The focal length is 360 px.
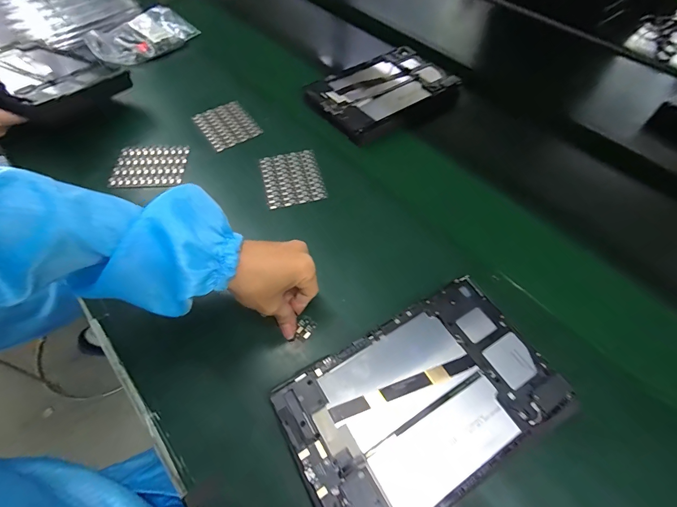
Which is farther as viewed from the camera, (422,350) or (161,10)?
(161,10)

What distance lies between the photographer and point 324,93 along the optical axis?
1.905 ft

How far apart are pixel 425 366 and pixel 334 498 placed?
13.6 cm

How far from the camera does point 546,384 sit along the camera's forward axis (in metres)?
0.331

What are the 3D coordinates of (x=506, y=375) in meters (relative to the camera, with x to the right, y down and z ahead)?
(0.159, 0.116, 0.337)

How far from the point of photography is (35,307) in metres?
0.631

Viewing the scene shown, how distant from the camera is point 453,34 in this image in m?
1.125

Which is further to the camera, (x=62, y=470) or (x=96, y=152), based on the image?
(x=96, y=152)

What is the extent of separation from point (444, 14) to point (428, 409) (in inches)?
47.80

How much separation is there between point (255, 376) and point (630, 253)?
767 millimetres

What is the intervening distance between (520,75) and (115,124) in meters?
0.947

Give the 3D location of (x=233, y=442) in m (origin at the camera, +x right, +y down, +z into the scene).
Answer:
(-0.097, 0.176, 0.332)

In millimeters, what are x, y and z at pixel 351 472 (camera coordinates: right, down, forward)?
(11, 181, 295)

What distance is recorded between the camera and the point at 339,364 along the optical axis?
343mm

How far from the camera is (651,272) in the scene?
27.34 inches

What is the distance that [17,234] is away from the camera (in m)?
0.254

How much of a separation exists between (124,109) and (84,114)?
0.055m

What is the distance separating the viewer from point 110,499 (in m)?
0.325

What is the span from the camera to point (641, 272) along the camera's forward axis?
0.713m

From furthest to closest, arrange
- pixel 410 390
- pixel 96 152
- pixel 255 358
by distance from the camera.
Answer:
pixel 96 152 > pixel 255 358 > pixel 410 390

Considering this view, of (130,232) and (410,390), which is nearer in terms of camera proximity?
(130,232)

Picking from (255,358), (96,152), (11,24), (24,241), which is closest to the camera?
(24,241)

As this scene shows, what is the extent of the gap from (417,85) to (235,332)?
0.494m
